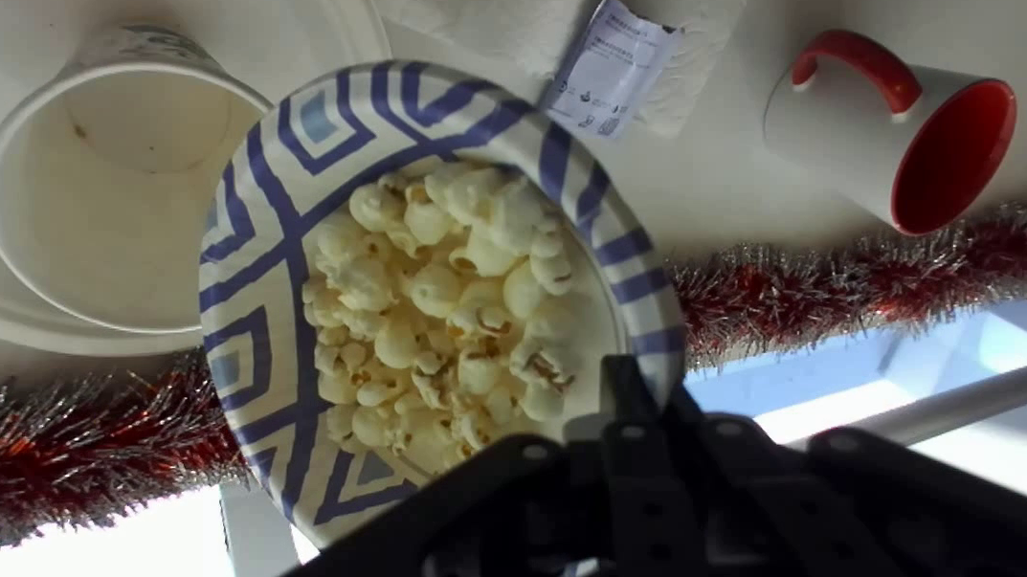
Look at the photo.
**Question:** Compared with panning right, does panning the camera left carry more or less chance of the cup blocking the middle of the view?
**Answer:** Less

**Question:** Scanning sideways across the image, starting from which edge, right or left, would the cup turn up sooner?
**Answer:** Right

